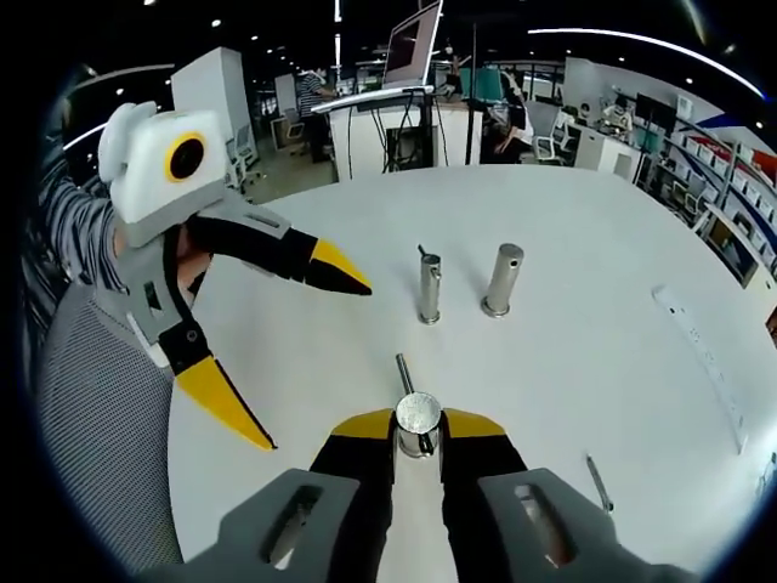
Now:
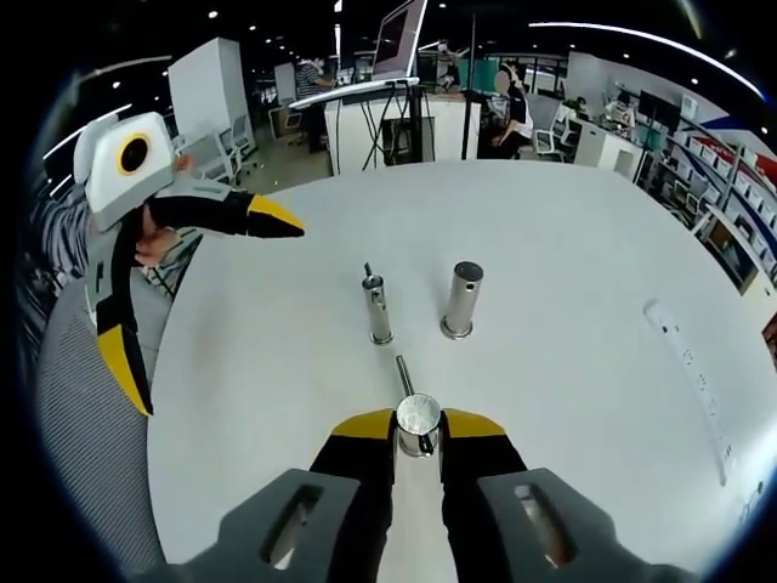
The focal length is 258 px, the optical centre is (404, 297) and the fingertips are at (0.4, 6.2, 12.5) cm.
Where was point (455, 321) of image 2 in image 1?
[496, 300]
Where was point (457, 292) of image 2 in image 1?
[499, 271]
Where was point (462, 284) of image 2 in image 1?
[506, 262]
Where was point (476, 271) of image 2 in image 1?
[517, 251]
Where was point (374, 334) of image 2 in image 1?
[422, 313]
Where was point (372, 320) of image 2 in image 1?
[421, 299]
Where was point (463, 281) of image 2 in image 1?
[507, 259]
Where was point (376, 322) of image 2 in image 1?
[426, 301]
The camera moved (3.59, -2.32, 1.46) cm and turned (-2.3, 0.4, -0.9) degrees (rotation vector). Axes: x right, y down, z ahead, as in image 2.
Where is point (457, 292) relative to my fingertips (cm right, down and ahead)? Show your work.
Same point in image 1: (499, 271)
Lens distortion: too large to triangulate
Depth ≈ 17.1 cm
Right of the camera = (x - centre x) * depth / focal length = (457 - 404) * 17.1 / 258 = 3.5 cm
Down from the camera = (y - centre y) * depth / focal length = (292 - 297) * 17.1 / 258 = -0.3 cm
From the fingertips = (right, down, depth) - fingertips = (3.5, -0.3, 17.1) - (0.4, 6.2, 12.5) = (3.1, -6.5, 4.6) cm
Between the fingers? no
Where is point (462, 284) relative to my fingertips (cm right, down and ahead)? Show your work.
Same point in image 1: (506, 262)
Lens distortion: too large to triangulate
Depth ≈ 16.2 cm
Right of the camera = (x - centre x) * depth / focal length = (462 - 404) * 16.2 / 258 = 3.6 cm
Down from the camera = (y - centre y) * depth / focal length = (284 - 297) * 16.2 / 258 = -0.8 cm
From the fingertips = (right, down, depth) - fingertips = (3.6, -0.8, 16.2) - (0.4, 6.2, 12.5) = (3.2, -7.0, 3.7) cm
Between the fingers? no
